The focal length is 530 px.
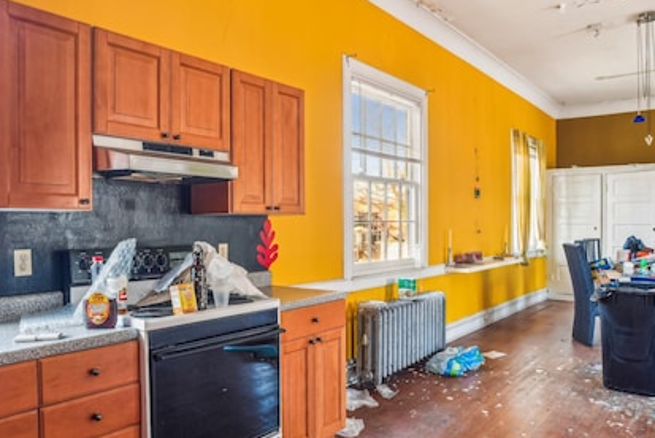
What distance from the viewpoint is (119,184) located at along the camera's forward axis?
2559mm

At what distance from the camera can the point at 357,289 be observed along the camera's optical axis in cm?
418

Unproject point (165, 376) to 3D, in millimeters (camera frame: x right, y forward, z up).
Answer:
(-650, 2081, -633)

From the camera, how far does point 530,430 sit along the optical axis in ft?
11.1

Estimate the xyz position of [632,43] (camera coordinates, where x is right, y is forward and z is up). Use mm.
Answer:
(3432, 6102, 1980)

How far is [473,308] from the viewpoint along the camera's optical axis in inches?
246

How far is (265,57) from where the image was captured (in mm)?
3400

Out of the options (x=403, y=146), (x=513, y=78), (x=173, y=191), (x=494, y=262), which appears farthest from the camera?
(x=513, y=78)

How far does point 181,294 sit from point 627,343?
11.5ft

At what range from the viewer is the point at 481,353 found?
524 cm

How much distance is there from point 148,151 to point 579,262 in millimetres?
4680

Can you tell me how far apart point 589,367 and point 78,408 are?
4417mm

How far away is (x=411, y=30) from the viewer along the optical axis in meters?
5.02

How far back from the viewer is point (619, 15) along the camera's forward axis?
5.26 m

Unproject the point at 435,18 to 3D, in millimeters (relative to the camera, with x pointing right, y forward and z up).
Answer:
(1072, 5323, 2008)

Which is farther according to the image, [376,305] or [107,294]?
[376,305]

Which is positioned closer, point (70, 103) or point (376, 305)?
point (70, 103)

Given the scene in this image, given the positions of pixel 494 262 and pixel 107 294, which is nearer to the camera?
pixel 107 294

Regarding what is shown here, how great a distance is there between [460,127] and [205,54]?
366cm

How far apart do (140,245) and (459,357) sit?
3054 mm

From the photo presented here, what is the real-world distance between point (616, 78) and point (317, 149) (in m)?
5.74

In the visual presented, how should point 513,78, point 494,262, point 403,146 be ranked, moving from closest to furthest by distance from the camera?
point 403,146 → point 494,262 → point 513,78

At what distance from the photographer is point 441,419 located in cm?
352
